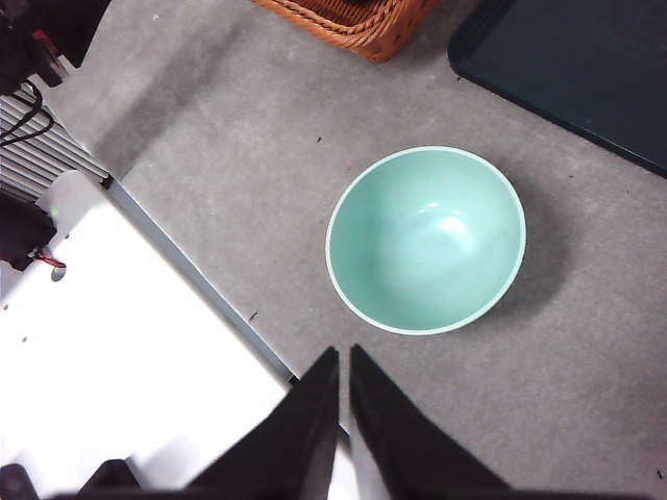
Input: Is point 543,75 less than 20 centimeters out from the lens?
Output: No.
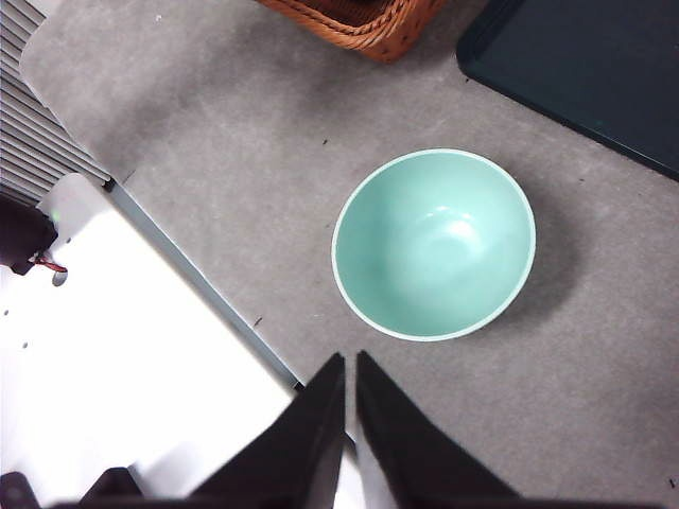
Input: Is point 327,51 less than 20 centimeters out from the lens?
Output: No.
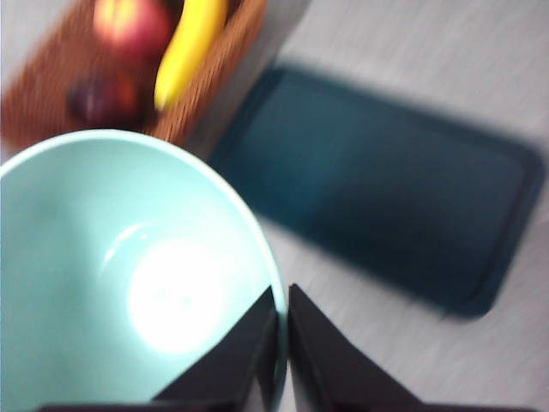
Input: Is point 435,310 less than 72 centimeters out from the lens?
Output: Yes.
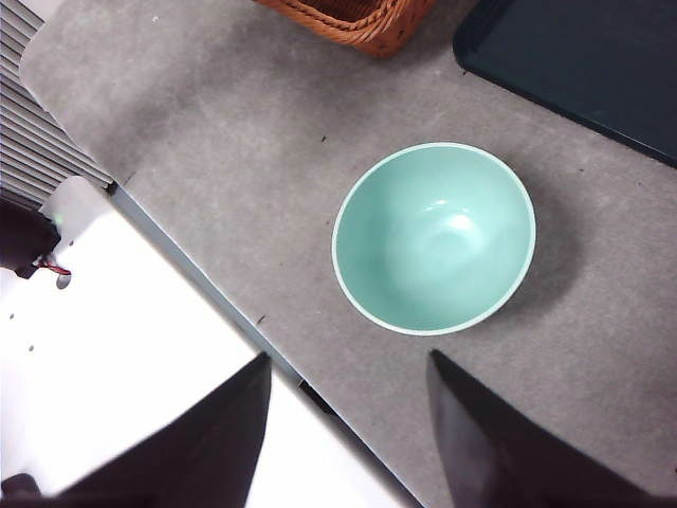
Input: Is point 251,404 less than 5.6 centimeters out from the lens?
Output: No.
